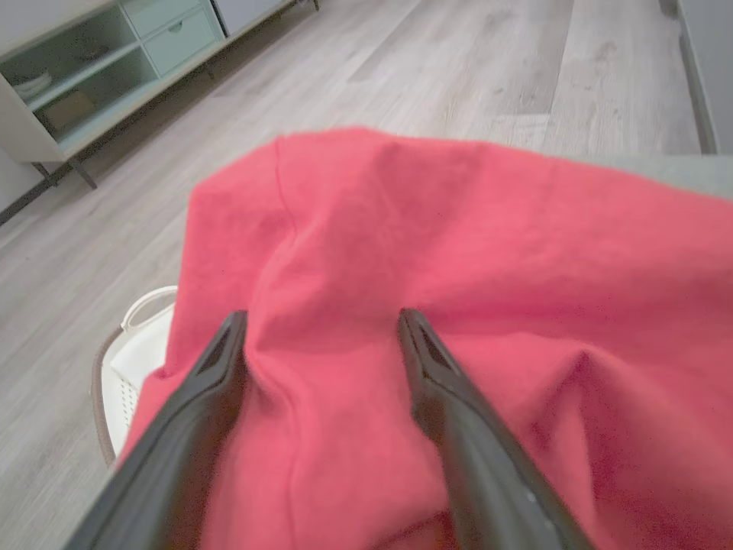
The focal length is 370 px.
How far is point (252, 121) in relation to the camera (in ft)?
4.652

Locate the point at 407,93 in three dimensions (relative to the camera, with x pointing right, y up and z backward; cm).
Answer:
(13.2, 59.7, -126.9)

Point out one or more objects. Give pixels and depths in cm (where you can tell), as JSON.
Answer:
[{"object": "garment", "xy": [522, 305]}, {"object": "white basket", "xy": [136, 359], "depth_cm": 56.8}]

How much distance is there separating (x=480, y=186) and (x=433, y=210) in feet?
0.052

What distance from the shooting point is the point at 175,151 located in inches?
55.04

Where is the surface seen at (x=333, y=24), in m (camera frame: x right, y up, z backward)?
(-0.185, 1.394, -2.094)

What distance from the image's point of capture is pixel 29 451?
607mm

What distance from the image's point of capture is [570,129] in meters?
0.943

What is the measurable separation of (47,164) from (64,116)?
8.71 inches

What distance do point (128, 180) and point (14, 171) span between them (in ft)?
1.755

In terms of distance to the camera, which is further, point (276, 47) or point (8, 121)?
point (276, 47)

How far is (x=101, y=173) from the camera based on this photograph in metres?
1.432

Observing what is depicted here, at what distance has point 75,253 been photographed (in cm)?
104.8

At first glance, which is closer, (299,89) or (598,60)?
(598,60)

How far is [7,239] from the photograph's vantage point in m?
1.236

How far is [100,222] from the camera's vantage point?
1.148 metres

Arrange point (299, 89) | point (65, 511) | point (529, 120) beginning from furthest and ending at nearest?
point (299, 89) > point (529, 120) > point (65, 511)

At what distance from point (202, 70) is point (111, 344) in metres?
2.059
